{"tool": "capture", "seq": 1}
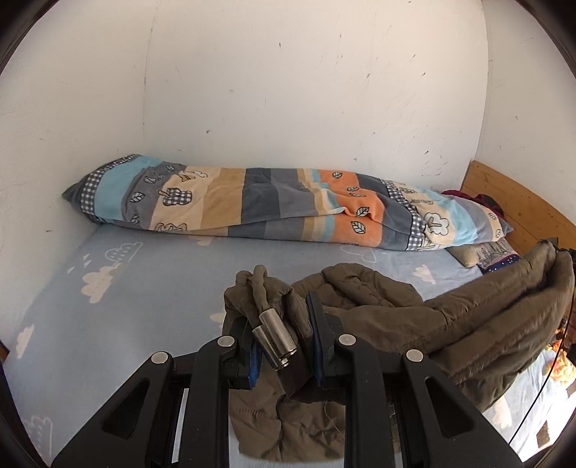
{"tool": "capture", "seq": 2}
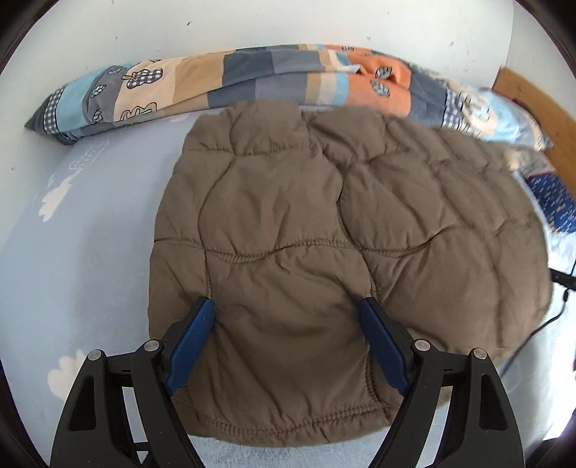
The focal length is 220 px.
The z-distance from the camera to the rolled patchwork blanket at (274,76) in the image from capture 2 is 15.1 inches.
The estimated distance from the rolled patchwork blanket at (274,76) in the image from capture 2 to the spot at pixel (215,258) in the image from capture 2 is 17.6 inches.
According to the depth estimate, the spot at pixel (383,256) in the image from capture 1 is 26.9 inches from the camera.
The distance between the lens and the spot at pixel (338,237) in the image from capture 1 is 26.4 inches.
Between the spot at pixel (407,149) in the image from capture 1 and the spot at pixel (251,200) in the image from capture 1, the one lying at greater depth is the spot at pixel (407,149) in the image from capture 1.
